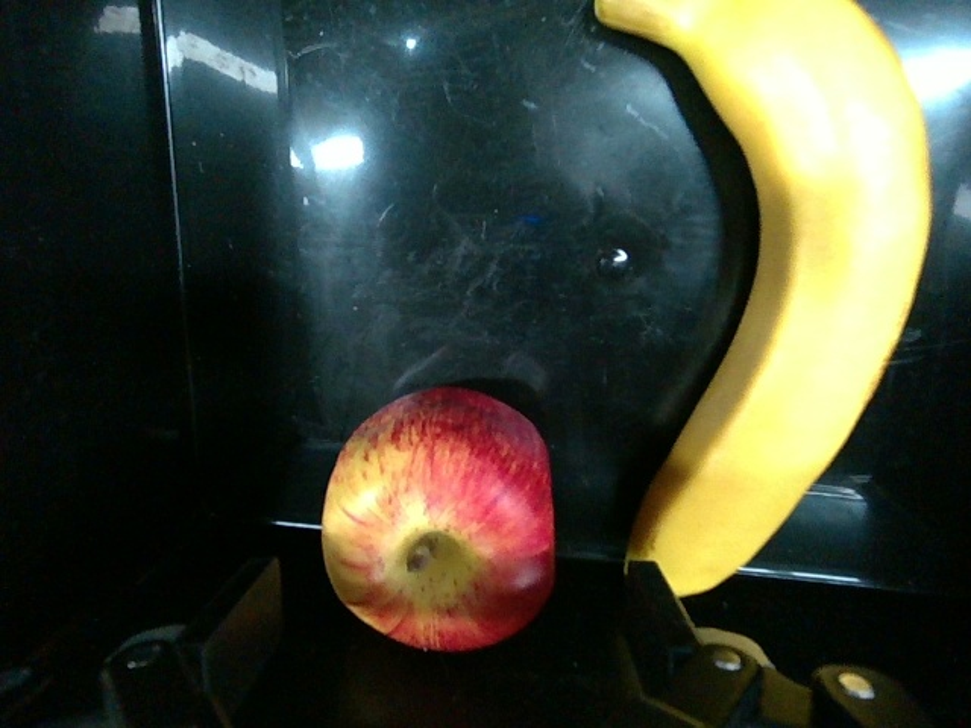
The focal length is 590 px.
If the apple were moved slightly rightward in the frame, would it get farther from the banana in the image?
no
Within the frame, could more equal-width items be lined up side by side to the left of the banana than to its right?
yes
